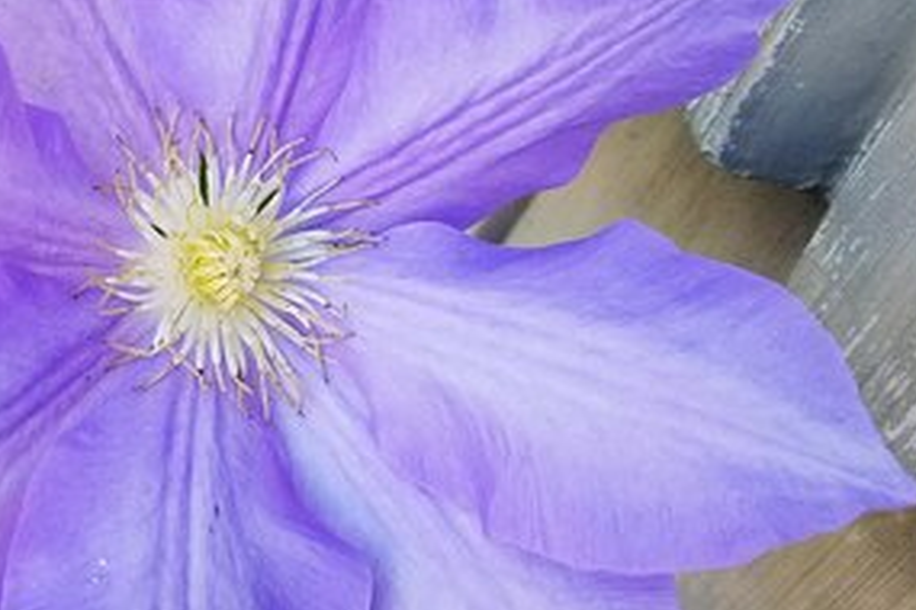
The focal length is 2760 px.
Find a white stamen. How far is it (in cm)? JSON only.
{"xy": [226, 261], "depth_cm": 31.1}
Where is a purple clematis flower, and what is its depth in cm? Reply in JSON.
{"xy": [233, 284], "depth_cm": 31.1}
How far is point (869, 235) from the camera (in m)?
0.335
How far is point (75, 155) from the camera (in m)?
0.306
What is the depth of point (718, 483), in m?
0.281
